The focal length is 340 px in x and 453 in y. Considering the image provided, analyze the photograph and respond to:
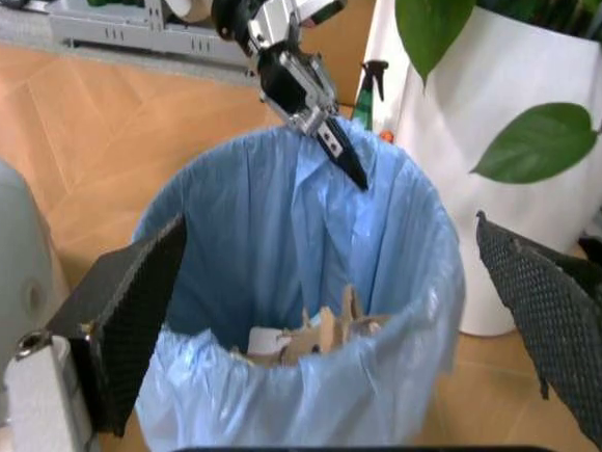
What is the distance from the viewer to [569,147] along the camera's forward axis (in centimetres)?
32.9

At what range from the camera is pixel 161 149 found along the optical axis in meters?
0.98

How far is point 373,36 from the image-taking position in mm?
955

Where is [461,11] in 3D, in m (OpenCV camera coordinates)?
(0.184, -0.184, 0.385)

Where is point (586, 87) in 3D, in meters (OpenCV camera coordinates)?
(0.357, -0.129, 0.420)

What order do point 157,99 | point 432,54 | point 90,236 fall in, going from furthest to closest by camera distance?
point 157,99, point 90,236, point 432,54

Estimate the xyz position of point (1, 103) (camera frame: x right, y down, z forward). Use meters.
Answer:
(-0.980, -0.301, 1.069)

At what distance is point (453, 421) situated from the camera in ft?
1.82

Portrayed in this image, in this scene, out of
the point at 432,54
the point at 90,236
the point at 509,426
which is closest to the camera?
the point at 432,54

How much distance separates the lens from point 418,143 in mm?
631

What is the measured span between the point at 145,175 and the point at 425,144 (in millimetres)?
703

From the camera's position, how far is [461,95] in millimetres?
516

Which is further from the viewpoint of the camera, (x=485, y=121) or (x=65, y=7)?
(x=65, y=7)

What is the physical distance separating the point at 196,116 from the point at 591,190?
1.03m

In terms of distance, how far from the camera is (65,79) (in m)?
1.22

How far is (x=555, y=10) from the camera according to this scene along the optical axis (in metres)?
0.49

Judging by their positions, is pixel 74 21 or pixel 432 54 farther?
pixel 74 21

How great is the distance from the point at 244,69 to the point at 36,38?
0.85 m

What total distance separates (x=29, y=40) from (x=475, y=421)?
1.80 meters

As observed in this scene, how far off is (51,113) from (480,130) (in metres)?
1.21

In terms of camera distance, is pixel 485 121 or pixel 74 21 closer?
pixel 485 121

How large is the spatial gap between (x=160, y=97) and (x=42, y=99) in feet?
1.25

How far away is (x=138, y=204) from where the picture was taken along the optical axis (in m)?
0.82
